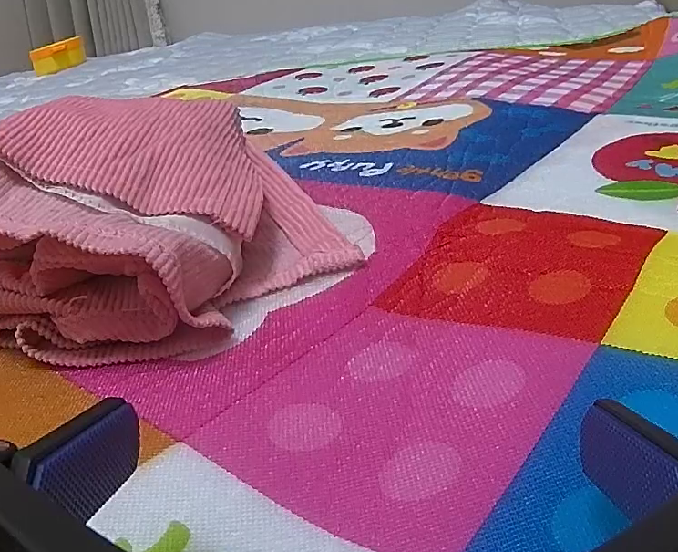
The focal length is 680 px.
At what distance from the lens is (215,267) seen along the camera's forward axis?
259 millimetres

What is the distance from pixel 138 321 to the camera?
24.8 centimetres

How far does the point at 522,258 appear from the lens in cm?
27.1

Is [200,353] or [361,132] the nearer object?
[200,353]

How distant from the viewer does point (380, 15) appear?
2030mm

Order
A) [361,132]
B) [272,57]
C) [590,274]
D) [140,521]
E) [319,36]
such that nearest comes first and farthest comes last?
[140,521], [590,274], [361,132], [272,57], [319,36]

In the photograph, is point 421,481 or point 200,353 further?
point 200,353

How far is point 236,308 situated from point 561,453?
14.8cm

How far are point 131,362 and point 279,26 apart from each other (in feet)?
6.777

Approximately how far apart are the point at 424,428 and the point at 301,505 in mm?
44

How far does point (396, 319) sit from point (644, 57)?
50.1 cm

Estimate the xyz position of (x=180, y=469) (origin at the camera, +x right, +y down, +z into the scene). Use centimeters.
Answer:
(-4.7, 5.7, 19.1)

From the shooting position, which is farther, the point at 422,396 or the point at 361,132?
the point at 361,132

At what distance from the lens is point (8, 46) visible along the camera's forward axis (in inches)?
80.12

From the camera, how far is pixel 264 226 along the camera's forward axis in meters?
0.312

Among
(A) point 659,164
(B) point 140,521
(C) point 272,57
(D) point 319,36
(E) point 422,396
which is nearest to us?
(B) point 140,521

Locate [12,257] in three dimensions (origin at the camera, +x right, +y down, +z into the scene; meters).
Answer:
(-0.135, -0.006, 0.257)

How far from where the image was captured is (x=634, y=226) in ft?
0.919

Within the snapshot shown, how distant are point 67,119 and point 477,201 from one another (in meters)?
0.205

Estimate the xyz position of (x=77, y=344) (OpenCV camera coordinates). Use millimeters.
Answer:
(-104, 28, 255)

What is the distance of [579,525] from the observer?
0.149 m

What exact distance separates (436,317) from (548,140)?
21.8cm

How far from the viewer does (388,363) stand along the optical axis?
226 millimetres
